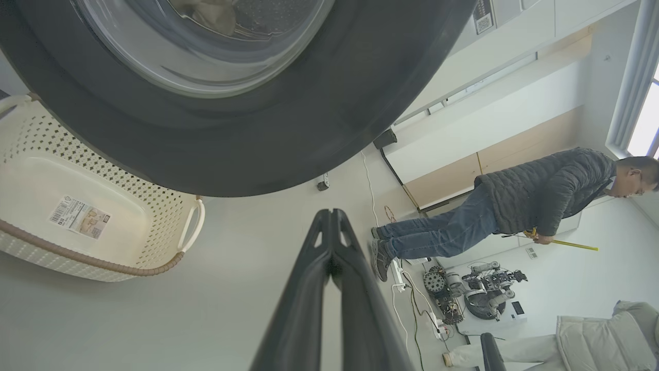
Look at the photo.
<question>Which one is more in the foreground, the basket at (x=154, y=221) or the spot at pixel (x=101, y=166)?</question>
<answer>The spot at pixel (x=101, y=166).</answer>
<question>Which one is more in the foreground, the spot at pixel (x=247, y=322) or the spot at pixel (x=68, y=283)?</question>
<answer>The spot at pixel (x=68, y=283).</answer>
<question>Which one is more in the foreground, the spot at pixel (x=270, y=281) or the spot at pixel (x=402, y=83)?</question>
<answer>The spot at pixel (x=402, y=83).</answer>
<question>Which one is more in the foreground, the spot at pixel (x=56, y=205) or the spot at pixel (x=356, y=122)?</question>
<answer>The spot at pixel (x=356, y=122).</answer>
